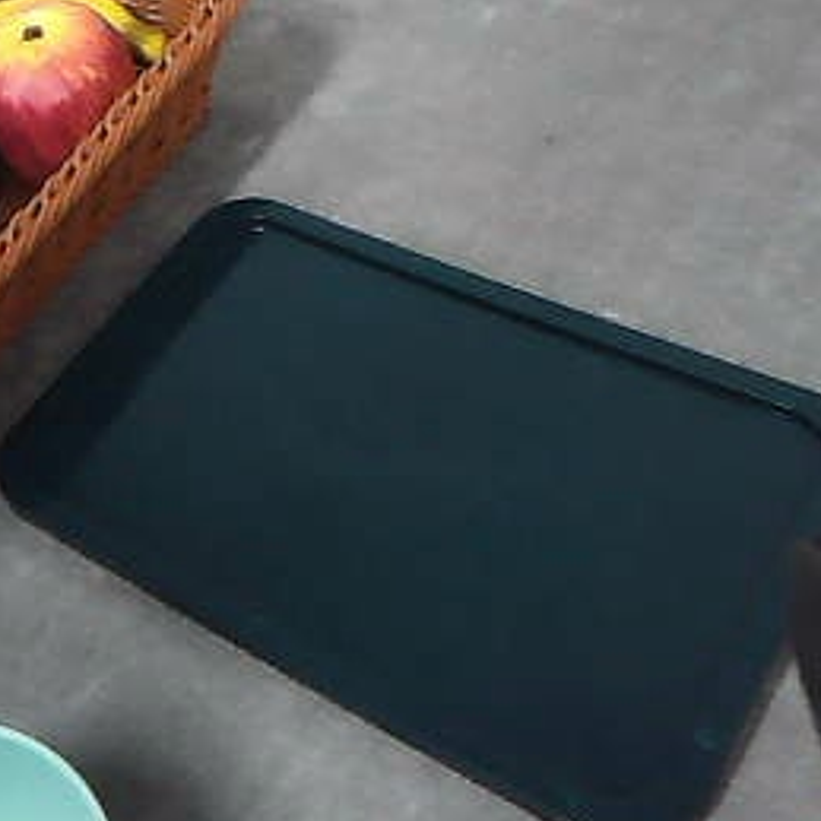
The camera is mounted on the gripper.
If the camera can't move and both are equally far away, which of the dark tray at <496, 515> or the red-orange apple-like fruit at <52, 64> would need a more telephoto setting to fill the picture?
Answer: the red-orange apple-like fruit
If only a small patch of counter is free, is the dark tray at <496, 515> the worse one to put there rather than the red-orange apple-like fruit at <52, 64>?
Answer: yes
